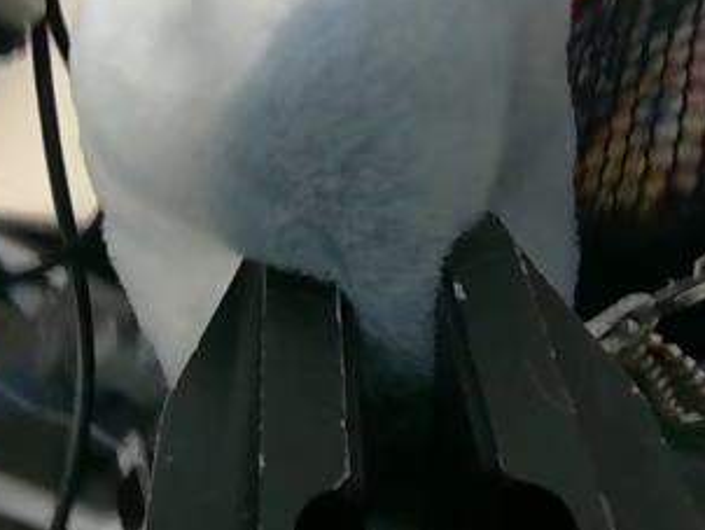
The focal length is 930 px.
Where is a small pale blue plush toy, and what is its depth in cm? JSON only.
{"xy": [320, 40], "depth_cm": 7.3}
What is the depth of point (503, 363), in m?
0.067
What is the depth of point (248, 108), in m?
0.076
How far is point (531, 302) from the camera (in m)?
0.071
